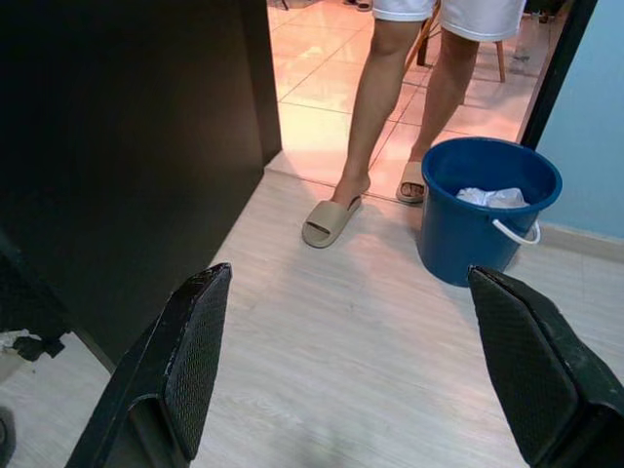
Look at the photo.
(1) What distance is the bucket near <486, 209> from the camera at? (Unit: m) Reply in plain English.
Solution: It's 0.749m away.
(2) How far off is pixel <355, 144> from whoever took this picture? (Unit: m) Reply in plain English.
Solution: That's 1.039m.
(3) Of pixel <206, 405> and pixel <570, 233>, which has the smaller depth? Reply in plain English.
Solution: I'd say pixel <206, 405>.
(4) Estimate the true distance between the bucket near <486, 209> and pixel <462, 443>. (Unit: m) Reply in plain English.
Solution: I get 0.423m.
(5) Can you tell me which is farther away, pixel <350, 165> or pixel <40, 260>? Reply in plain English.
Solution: Pixel <350, 165> is the more distant one.
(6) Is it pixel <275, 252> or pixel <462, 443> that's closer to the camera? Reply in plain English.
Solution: The nearer one is pixel <462, 443>.
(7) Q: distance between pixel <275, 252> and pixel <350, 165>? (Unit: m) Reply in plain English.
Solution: About 0.308m.
